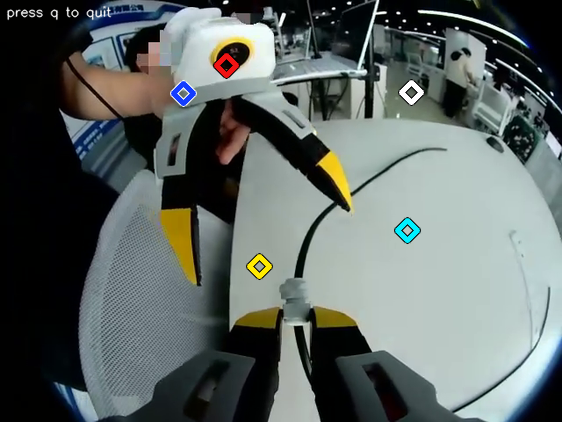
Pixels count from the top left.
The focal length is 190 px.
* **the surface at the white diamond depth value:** 94.3 inches
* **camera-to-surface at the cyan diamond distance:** 9.7 inches
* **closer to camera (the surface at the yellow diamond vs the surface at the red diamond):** The surface at the red diamond
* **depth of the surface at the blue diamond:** 3.5 inches
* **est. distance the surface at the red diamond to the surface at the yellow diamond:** 9.3 inches
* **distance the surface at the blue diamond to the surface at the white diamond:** 161.1 inches
